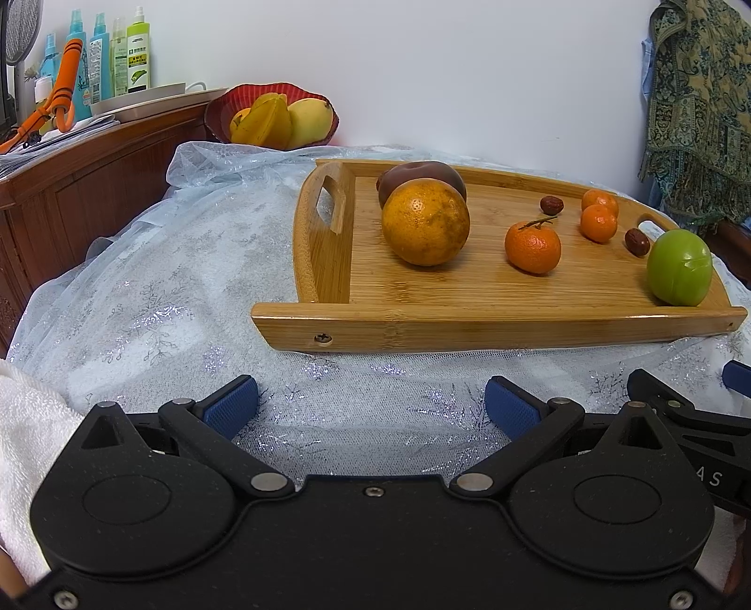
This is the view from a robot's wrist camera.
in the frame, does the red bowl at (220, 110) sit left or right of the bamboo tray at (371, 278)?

left

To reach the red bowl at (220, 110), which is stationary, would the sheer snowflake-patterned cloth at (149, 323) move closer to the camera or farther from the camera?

farther

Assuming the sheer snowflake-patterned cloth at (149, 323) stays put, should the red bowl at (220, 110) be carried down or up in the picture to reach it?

down

